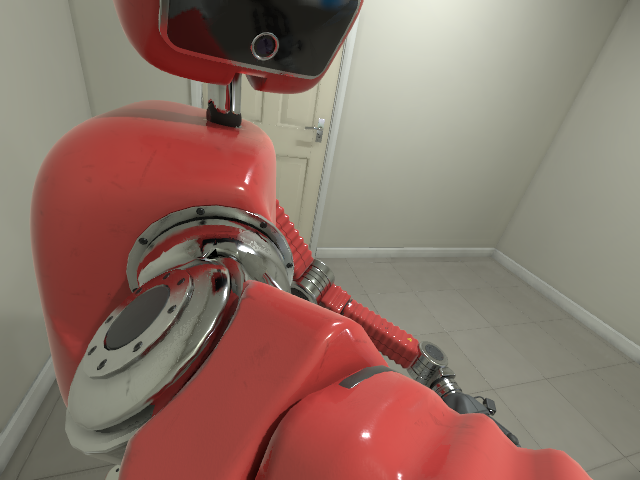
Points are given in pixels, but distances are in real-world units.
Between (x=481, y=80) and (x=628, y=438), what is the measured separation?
2.23 meters

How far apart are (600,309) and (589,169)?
1064 millimetres

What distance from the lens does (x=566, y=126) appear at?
91.74 inches

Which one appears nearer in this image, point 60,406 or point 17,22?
point 17,22

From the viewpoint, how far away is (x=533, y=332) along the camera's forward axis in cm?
200.0

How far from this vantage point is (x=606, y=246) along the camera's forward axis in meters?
2.07

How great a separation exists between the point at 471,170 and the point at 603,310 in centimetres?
140.5

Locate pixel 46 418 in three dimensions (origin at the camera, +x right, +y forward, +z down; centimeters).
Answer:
(-104.0, 107.5, 67.9)

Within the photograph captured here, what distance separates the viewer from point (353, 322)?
9.9 cm

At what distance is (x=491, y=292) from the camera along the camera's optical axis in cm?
236.6

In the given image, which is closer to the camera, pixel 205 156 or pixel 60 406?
pixel 205 156

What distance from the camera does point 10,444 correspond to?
0.96 m

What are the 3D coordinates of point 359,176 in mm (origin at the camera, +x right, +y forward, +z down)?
(296, 2119, -476)

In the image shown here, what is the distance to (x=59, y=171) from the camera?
188mm

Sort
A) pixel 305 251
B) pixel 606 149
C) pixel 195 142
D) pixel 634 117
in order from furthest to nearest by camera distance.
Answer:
pixel 606 149 > pixel 634 117 > pixel 305 251 > pixel 195 142

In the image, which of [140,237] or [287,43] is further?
[287,43]

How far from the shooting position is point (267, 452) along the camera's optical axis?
2.80 inches

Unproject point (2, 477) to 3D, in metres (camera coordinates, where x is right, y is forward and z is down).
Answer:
(-1.028, 0.915, 0.769)

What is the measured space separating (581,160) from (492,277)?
114.3 centimetres

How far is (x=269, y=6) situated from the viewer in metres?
0.20

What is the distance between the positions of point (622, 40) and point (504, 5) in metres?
1.01

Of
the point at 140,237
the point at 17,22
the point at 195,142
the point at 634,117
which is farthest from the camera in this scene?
the point at 634,117

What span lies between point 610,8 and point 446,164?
4.791ft
